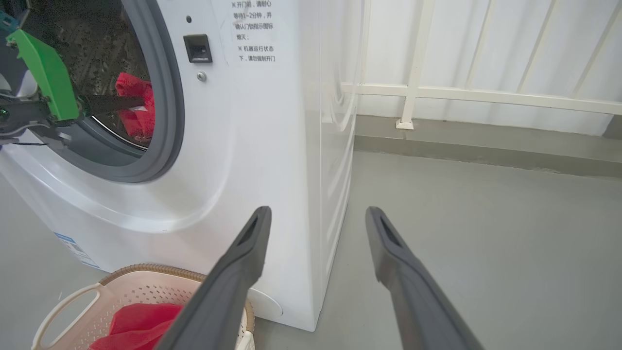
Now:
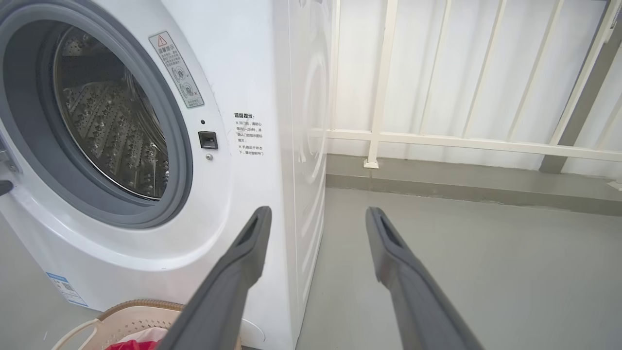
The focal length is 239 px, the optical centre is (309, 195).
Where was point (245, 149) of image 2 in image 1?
[247, 53]
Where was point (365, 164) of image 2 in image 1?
[398, 125]
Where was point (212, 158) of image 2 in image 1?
[205, 79]
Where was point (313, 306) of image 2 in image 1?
[337, 279]
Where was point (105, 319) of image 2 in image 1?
[108, 283]
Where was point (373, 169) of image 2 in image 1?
[407, 130]
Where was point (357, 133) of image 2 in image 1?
[391, 88]
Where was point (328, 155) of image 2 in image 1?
[357, 116]
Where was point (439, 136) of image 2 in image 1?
[488, 91]
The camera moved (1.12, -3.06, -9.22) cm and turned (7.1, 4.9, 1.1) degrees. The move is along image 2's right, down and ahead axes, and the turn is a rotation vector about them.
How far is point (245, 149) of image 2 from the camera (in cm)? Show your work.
Match in image 1: (247, 53)
Lens distortion: small
Without the rotation = (247, 53) rotated by (-7.1, -4.9, -1.1) degrees = (227, 89)
Disparity in y = 89 - 149 = -60 px
Pixels from centre = 89 - 195 = -106 px
Depth = (focal length * move down - pixels from centre * move ahead) / disparity = (239 * (-3.06) - (-106) * (-9.22)) / (-60) = (-731.34 - 977.32) / (-60) = -1708.66 / (-60) = 28.5 cm
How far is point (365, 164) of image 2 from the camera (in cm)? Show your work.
Match in image 1: (398, 125)
Lens distortion: small
Without the rotation = (398, 125) rotated by (-7.1, -4.9, -1.1) degrees = (372, 156)
Disparity in y = 156 - 164 = -8 px, too small to triangulate
Depth ~ 123.5 cm
